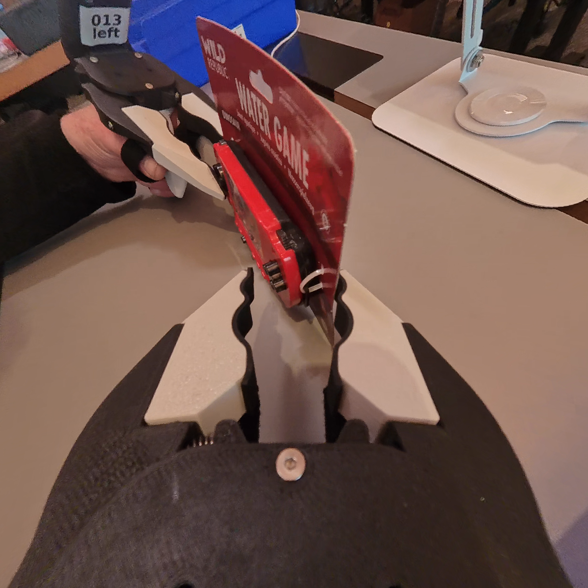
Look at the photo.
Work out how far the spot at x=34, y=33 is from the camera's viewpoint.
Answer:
Approximately 50.4cm
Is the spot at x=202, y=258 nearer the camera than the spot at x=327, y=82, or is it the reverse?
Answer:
The spot at x=202, y=258
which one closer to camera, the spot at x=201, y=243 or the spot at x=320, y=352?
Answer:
The spot at x=320, y=352
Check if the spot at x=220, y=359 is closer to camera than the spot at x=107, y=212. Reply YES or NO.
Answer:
YES
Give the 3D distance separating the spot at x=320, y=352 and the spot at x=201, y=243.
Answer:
Approximately 17.9cm
